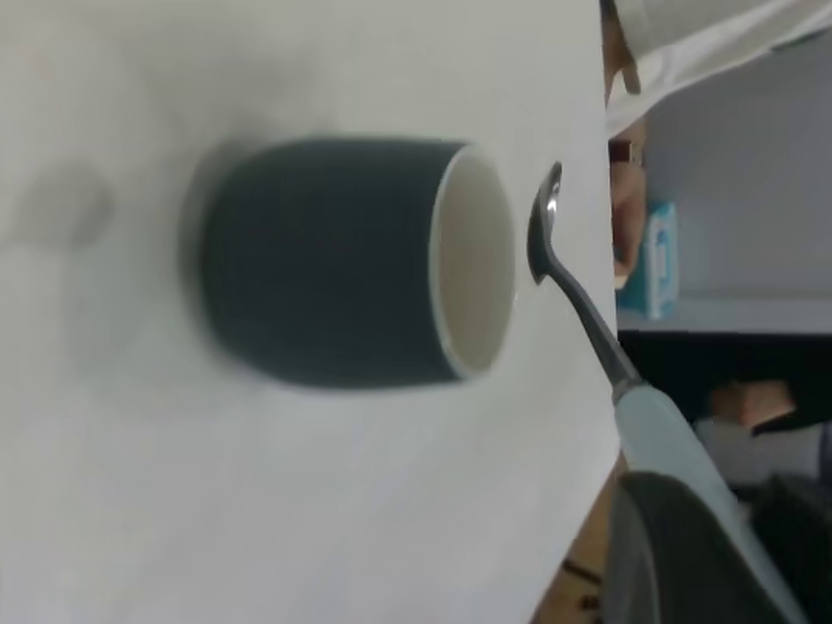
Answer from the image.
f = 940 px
Say the depth of the cup. 29.1 centimeters
Can the hand, opened 7 centimeters, get around the cup? Yes or no? no
